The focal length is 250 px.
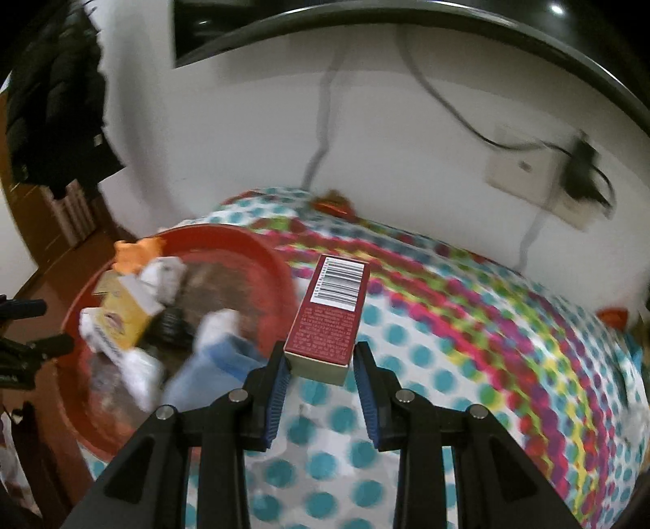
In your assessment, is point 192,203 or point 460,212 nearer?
point 460,212

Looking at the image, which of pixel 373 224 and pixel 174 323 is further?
pixel 373 224

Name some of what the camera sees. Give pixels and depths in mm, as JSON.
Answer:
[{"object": "dotted tabletop", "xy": [467, 366], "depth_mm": 221}]

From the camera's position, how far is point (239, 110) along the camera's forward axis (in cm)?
39.5

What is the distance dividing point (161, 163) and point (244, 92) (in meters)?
0.502

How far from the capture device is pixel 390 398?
0.075 meters

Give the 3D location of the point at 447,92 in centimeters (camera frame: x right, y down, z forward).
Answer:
(15.9, -23.6, 21.6)

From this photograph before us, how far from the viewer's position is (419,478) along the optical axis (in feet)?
0.137

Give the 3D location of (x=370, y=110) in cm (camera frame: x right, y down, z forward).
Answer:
(7.0, -24.1, 28.9)

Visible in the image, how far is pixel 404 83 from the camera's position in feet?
0.779

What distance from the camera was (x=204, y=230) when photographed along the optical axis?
1.179 ft

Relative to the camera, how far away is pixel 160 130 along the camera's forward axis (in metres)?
0.561

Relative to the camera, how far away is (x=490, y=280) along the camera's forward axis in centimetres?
31.0

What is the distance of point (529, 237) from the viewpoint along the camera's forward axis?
0.262m

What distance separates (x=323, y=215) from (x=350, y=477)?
39.0cm

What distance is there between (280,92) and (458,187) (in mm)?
325

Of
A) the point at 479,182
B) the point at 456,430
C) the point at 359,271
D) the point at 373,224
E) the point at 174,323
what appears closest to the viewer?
the point at 456,430

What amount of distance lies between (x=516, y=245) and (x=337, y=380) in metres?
0.347
